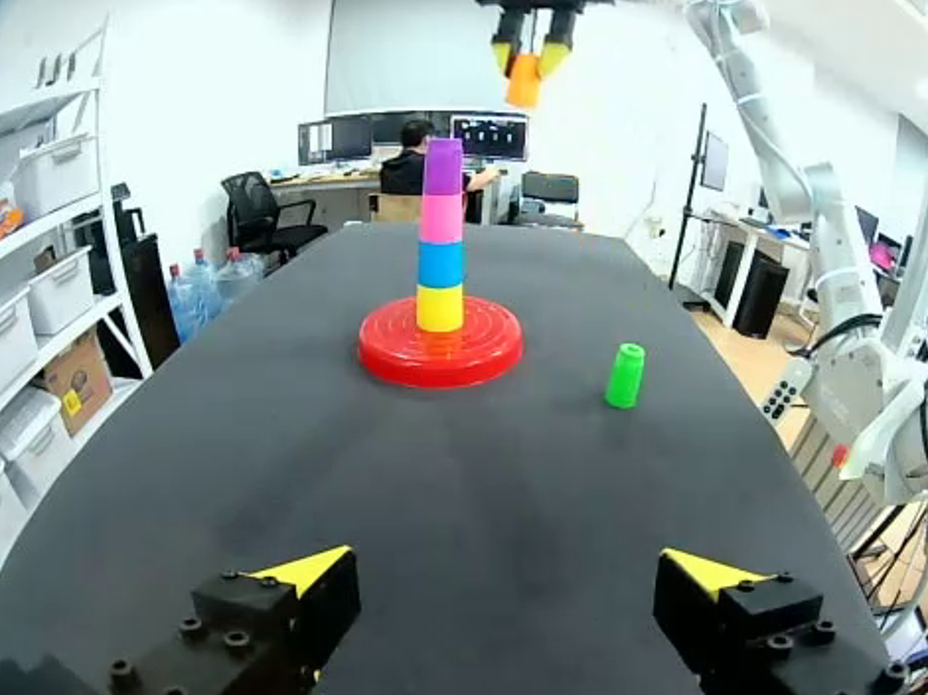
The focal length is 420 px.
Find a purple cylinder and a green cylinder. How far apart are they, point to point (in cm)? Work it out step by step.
Purple cylinder: pixel (443, 162), depth ≈ 32.0 cm
Green cylinder: pixel (628, 366), depth ≈ 34.5 cm
Gap across the image ≈ 24.1 cm
Depth gap = 34.5 - 32.0 = 2.5 cm
Straight-line distance = √(gap across the image² + depth gap²) = √(24.1² + 2.5²) = 24.2 cm
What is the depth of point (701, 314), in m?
2.920
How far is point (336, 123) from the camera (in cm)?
255.3
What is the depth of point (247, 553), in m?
0.207
